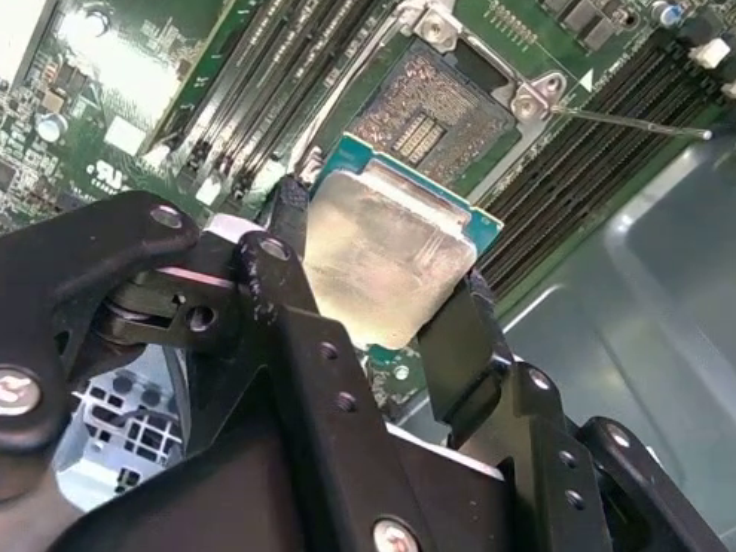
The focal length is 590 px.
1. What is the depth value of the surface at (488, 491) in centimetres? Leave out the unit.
8.7
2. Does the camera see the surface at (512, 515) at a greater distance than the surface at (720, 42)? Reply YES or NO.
NO
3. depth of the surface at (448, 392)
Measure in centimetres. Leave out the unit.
13.3
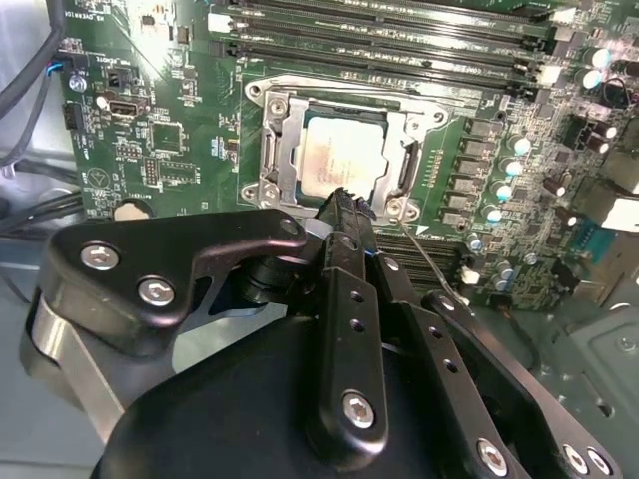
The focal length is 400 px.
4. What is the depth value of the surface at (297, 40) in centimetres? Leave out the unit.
18.2
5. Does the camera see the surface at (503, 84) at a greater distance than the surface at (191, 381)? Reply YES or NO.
YES
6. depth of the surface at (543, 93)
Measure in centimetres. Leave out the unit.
17.8
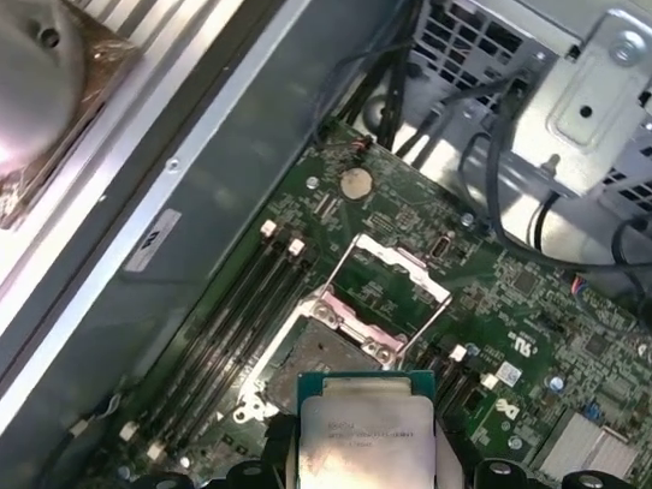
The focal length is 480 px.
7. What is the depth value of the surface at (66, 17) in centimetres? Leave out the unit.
32.1
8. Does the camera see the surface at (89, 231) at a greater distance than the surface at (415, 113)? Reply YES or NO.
NO
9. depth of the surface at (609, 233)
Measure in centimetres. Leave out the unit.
30.7
